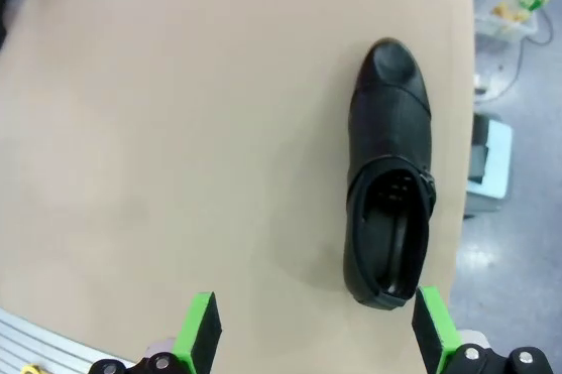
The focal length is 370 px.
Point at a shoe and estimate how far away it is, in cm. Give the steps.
Pixel: (391, 201)
Edge pixels: (348, 173), (432, 176)
Size in the image = √((432 - 348)² + (176 - 173)²) = 84 px
Actual size ≈ 7.4 cm
Distance from the camera = focal length × actual size / size in the image = 370 × 7.4 / 84 = 32.6 cm
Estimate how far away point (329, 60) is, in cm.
39.3
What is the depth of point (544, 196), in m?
1.321
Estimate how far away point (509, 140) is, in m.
0.886
